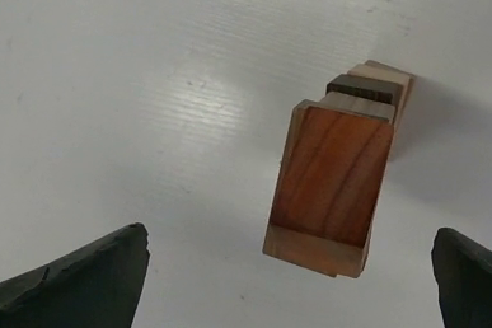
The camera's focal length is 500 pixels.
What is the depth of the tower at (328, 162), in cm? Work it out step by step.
True size ≈ 3.6 cm
Endpoints: (283, 150), (383, 177)
Apparent size = √((383 - 283)² + (177 - 150)²) = 104 px
Distance = focal length × true size / apparent size = 500 × 3.6 / 104 = 17.3 cm
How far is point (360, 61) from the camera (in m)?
0.290
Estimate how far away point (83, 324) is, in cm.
10.9
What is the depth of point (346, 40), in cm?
28.8
